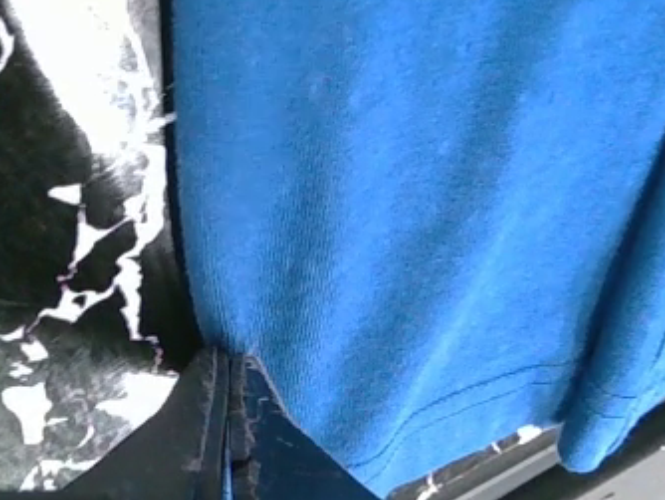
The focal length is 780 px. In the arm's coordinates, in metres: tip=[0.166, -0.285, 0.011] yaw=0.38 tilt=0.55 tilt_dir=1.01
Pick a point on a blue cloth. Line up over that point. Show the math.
Blue cloth: at (526, 54)
Spot straight below the gripper: (224, 369)
Offset right in the picture: about 0.059 m
Offset up in the picture: about 0.055 m
Picture right, in the arm's axes = (cos(yaw), sin(yaw)) = (cos(0.38), sin(0.38)) = (0.929, 0.371)
Picture up, in the arm's axes = (-sin(yaw), cos(yaw)) = (-0.371, 0.929)
Move = offset right * picture right + offset up * picture up = 0.059 * (0.929, 0.371) + 0.055 * (-0.371, 0.929) = (0.034, 0.073) m
Goal = tip + move = (0.166, -0.285) + (0.034, 0.073) = (0.200, -0.212) m
Length of the move = sqrt(0.034^2 + 0.073^2) = 0.081 m
Lined up already (within 0.02 m)? 0.081 >= 0.02, so no
